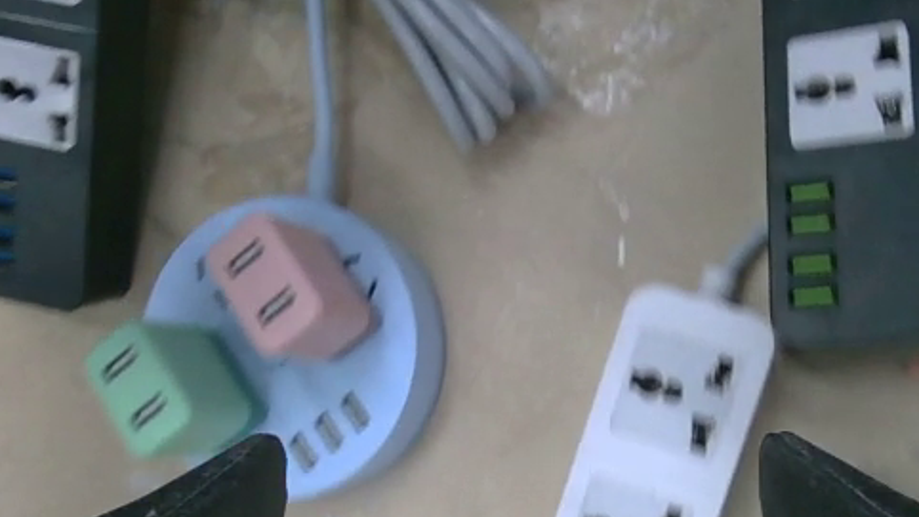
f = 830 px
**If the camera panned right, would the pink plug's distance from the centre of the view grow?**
Yes.

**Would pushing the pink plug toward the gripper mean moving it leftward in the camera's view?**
No.

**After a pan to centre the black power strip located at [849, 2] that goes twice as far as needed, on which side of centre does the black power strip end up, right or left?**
Left.

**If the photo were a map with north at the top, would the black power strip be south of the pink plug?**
No.

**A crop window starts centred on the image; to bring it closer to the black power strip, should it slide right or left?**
Right.

